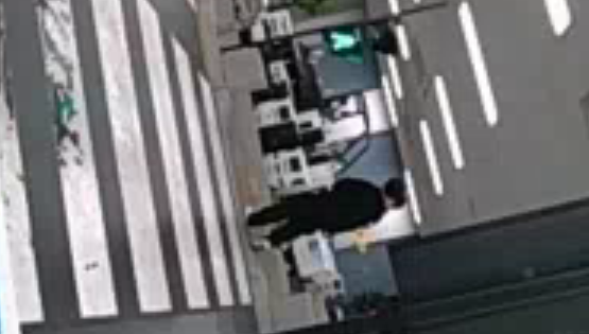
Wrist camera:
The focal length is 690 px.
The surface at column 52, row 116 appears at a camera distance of 279.0 centimetres.
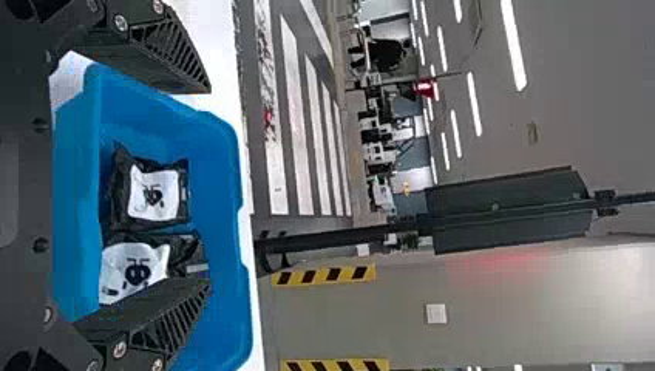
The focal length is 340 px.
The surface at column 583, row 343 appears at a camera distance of 203.7 centimetres.
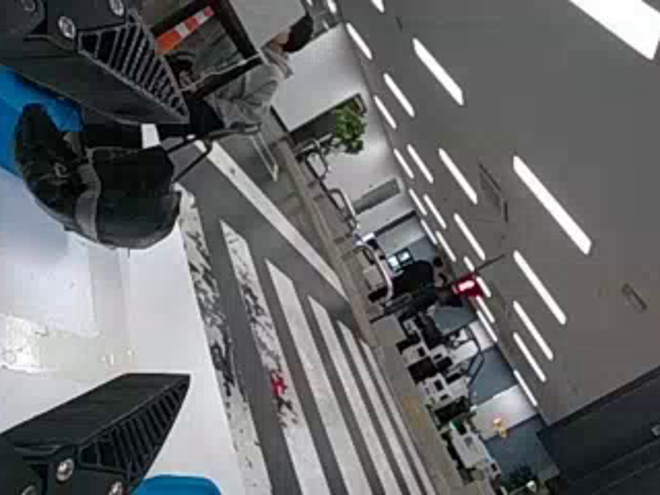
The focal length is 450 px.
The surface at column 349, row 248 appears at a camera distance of 797.0 centimetres.
